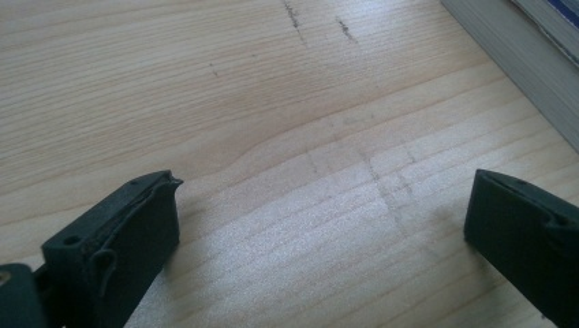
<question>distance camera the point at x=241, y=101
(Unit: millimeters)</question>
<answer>Around 123 millimeters.</answer>
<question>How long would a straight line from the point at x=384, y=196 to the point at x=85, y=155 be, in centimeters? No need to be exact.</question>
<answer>About 11 centimeters apart.</answer>
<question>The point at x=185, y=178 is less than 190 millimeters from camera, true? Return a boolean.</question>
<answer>True</answer>
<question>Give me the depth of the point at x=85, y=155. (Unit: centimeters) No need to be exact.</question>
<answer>About 11 centimeters.</answer>
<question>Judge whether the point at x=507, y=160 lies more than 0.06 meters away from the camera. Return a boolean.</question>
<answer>True</answer>
